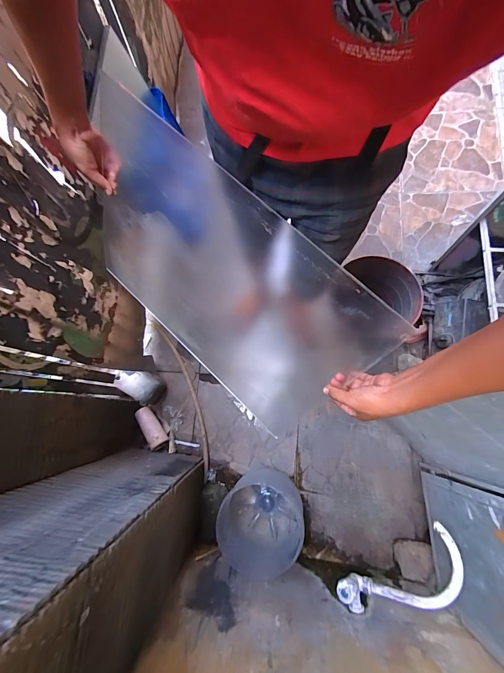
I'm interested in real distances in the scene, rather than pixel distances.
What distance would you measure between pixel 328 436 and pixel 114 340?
838mm

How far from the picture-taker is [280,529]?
1.063 metres

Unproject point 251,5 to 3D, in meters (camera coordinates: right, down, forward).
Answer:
(-0.001, -0.259, 0.242)

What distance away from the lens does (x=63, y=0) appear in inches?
15.23

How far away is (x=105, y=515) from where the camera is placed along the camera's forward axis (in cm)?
55.8

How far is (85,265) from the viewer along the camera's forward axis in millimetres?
899

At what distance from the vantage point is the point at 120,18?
0.968 m

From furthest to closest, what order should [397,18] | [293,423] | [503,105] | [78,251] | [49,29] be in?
[503,105], [293,423], [78,251], [49,29], [397,18]

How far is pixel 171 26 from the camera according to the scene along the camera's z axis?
1.399 meters

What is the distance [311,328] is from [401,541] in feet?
2.528

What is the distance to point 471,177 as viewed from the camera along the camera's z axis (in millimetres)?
1254

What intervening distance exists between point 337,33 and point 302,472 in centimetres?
113.5

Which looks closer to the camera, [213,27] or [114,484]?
[213,27]

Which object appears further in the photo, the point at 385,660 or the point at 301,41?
the point at 385,660

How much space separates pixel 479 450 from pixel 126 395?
3.645ft

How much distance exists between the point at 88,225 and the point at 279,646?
1.142 m

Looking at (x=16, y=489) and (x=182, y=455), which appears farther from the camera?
(x=182, y=455)

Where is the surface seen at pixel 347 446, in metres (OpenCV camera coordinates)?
(0.342, 0.394, 1.115)

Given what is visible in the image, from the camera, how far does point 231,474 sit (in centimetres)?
113.2

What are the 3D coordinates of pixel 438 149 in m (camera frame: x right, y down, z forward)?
(0.787, -0.787, 1.307)

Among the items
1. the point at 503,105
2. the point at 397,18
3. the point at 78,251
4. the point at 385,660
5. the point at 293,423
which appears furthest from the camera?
the point at 503,105

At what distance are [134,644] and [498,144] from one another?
1945 mm

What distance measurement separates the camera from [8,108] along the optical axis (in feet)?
2.019
